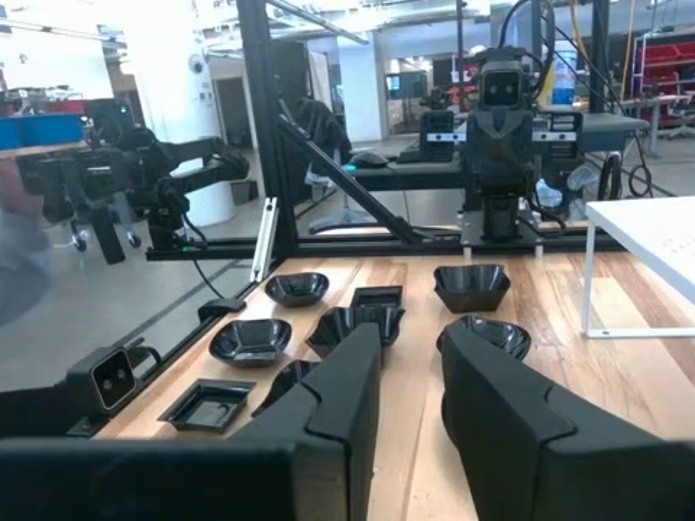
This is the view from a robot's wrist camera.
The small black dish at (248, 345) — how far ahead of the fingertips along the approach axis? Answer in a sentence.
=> Projected onto the approach axis, the distance from the fingertips to the small black dish at (248, 345) comes to 35.1 cm.
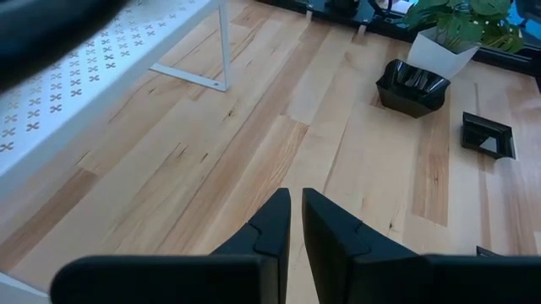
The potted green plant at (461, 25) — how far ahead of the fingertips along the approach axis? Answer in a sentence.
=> Projected onto the approach axis, the distance from the fingertips to the potted green plant at (461, 25) comes to 29.5 cm.
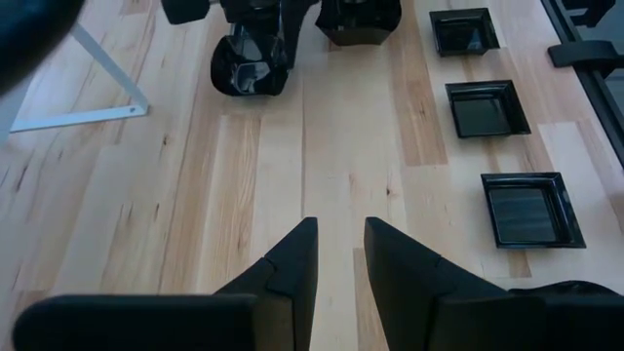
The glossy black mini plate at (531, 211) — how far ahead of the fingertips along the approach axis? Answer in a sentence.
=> Projected onto the approach axis, the distance from the fingertips to the glossy black mini plate at (531, 211) comes to 13.4 cm.
